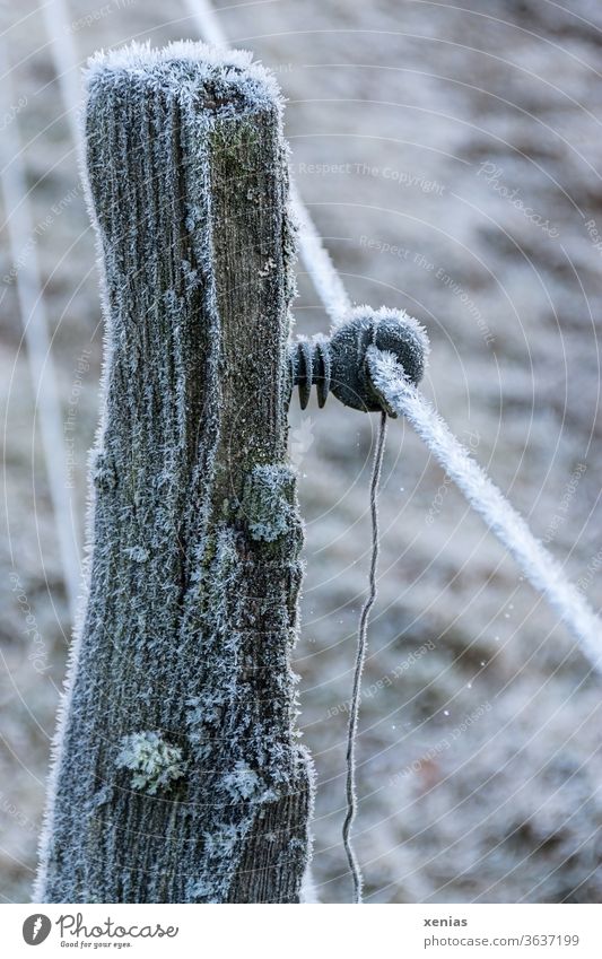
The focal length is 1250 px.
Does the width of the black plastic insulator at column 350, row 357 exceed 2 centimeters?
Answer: yes
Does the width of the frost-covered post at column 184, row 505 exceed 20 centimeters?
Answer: no
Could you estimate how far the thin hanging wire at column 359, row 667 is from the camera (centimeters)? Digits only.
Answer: 66.2
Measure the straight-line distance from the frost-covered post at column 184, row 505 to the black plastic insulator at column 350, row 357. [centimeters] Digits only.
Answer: 11.5
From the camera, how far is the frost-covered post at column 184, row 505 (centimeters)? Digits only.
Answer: 56.5
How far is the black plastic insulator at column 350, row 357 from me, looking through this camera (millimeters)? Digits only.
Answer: 611
